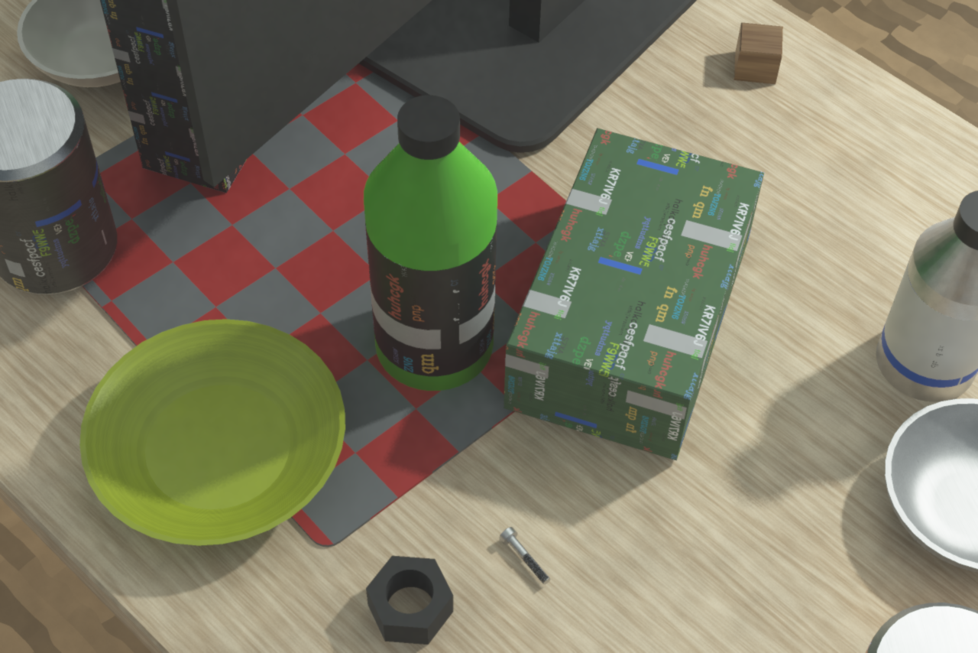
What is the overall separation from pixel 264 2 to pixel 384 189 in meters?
0.12

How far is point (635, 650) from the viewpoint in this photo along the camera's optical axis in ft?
2.64

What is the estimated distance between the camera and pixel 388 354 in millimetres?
878

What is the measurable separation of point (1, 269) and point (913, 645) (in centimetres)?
54.3

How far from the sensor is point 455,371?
87.8cm

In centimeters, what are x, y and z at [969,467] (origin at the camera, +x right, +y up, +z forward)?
(26.3, -7.7, 86.4)

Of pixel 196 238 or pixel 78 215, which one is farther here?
pixel 196 238

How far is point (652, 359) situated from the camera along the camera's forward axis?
827mm

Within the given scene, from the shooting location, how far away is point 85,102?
39.95 inches

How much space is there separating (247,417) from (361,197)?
170 mm

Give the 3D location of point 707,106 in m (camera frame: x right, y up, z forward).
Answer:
(0.141, 0.142, 1.020)

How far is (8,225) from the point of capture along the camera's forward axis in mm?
867

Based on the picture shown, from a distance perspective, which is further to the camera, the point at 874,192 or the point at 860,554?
the point at 874,192

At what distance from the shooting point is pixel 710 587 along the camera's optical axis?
82.5 centimetres

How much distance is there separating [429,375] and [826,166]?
0.30m

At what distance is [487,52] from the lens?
3.373 feet

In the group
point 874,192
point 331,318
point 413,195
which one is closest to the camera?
point 413,195
